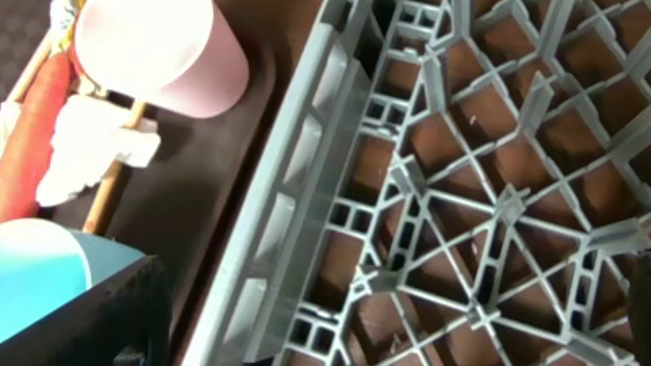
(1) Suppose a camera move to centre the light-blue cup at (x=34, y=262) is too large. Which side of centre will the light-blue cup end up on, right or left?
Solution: right
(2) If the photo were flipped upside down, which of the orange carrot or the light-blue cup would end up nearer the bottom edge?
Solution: the orange carrot
